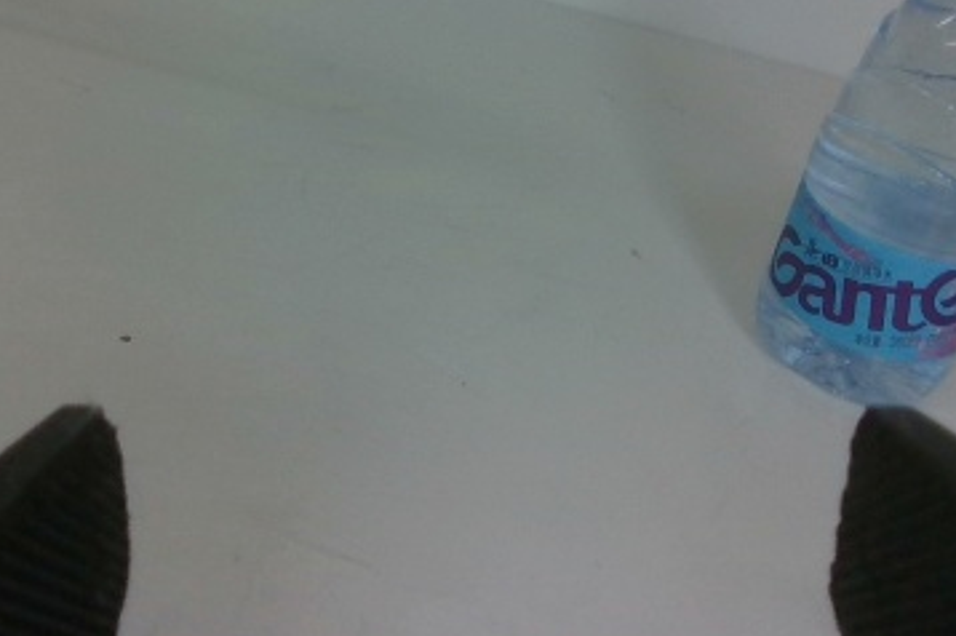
From the hand's current position, the bottle at [935, 140] is to the right.
Counting only the direction the gripper points, the bottle at [935, 140] is ahead of the jaw tips by 228 mm.
